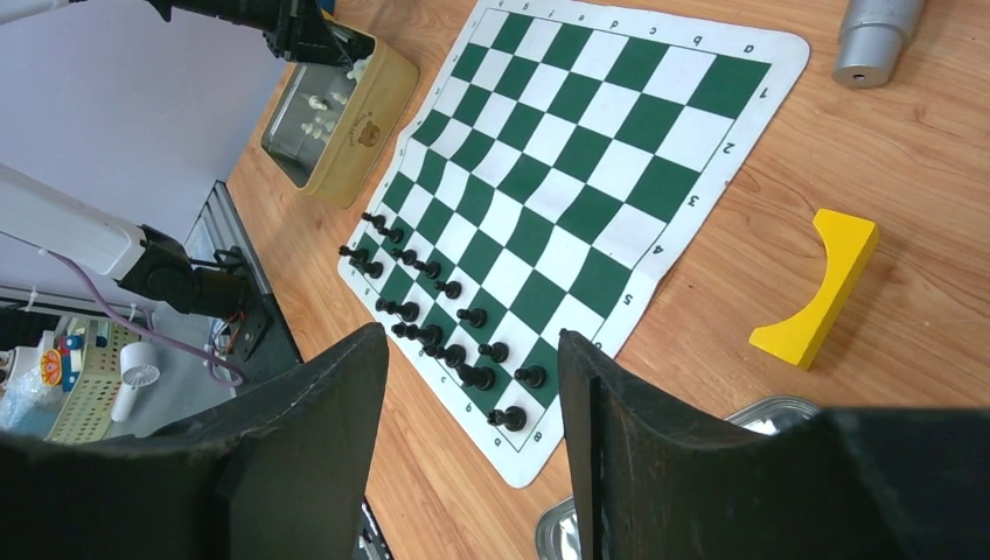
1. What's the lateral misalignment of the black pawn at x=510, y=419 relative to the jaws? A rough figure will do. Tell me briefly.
Roughly 0.02 metres to the right.
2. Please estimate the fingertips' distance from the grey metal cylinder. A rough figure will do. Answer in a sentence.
I'd put it at 0.25 metres.
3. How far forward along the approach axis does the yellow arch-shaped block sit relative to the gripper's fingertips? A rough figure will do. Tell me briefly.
0.05 metres from the fingertips.
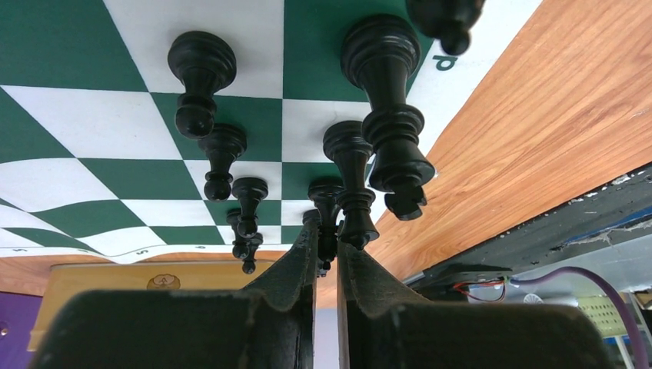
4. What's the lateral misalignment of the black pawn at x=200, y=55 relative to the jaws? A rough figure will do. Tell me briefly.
Roughly 0.03 metres to the left.
